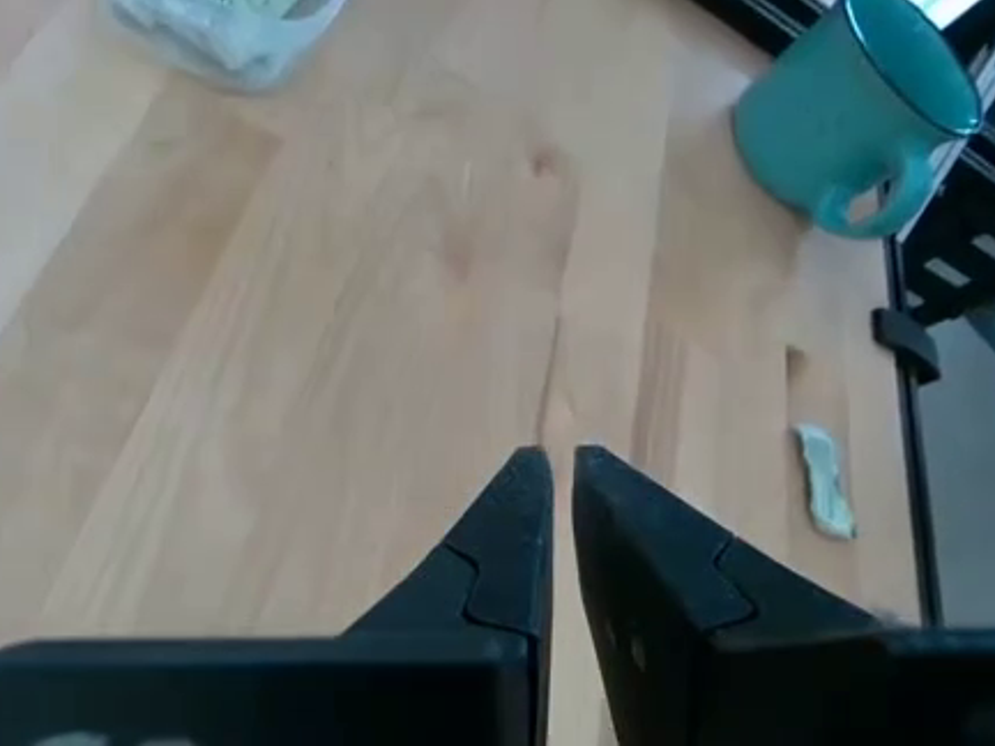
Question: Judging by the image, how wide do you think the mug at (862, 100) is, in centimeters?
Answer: 13.3 cm wide.

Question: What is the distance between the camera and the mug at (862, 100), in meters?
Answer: Looks like 0.395 m.

